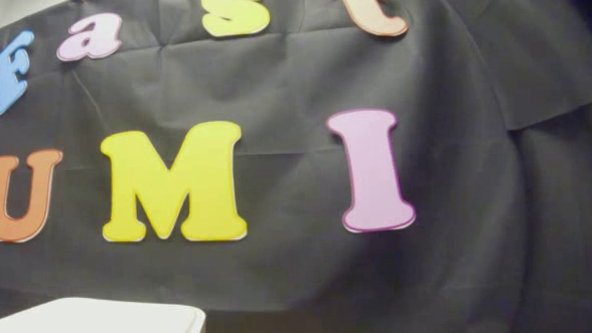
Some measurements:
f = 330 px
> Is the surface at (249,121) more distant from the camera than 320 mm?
yep
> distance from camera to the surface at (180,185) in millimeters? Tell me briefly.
I'd estimate 700 mm.
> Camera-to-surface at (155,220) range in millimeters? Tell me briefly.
It's about 677 mm away.
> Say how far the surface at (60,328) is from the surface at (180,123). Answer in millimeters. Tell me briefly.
Somewhere around 626 mm.
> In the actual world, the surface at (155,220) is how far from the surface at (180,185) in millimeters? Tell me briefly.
That's roughly 112 mm.
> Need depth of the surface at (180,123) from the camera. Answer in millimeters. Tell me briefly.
The surface at (180,123) sits about 741 mm away.
